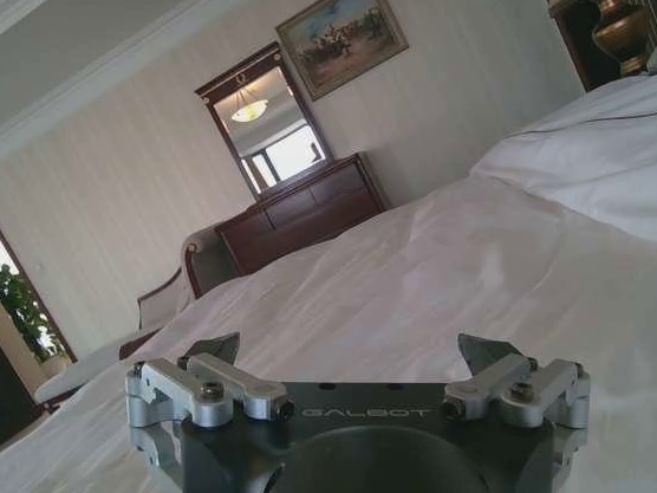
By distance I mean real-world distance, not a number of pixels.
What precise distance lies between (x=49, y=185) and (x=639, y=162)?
4414 millimetres

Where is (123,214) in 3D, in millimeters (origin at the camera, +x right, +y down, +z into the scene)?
(-1731, -269, 3883)

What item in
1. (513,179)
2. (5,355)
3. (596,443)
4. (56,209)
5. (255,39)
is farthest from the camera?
(5,355)

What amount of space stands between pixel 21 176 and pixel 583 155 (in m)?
4.496

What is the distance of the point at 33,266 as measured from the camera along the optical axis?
412.5 cm

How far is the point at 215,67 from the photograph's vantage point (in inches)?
138.30

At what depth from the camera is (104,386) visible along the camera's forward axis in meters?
1.010

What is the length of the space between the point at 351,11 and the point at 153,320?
291.4 centimetres

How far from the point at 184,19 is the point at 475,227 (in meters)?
3.398

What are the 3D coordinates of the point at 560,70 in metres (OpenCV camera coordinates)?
(1.597, -1.212, 3.136)

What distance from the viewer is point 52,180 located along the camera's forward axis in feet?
12.860

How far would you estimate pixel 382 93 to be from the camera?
336.5 centimetres

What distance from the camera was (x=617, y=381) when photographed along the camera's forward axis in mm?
287

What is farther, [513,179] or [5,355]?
[5,355]

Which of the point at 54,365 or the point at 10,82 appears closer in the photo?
the point at 10,82

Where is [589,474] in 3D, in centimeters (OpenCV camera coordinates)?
(13.6, 11.9, 24.1)

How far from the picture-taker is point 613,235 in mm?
508

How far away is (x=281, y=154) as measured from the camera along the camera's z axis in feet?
11.712

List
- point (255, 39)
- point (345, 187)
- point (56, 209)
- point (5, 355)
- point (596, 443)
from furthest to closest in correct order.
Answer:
point (5, 355), point (56, 209), point (255, 39), point (345, 187), point (596, 443)

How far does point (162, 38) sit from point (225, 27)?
1.626ft

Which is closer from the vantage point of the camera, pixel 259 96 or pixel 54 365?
pixel 259 96

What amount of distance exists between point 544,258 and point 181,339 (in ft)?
3.257

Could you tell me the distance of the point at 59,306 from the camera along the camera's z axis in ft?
13.666
